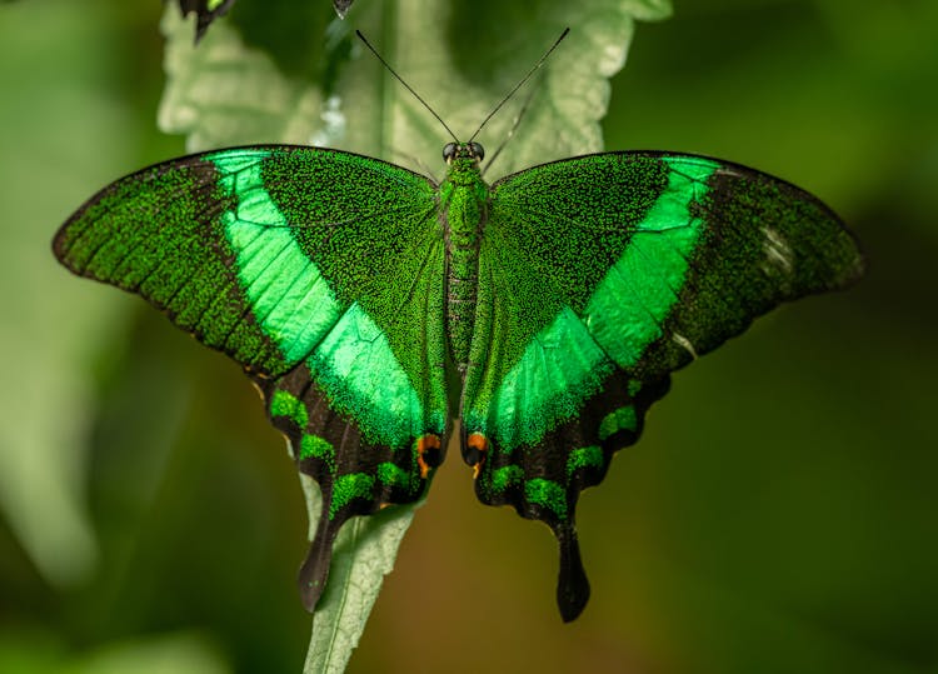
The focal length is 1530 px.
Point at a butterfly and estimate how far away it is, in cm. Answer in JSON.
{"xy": [459, 303], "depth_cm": 16.8}
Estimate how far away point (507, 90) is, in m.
0.16
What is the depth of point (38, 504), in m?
0.19
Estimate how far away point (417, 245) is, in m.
0.17
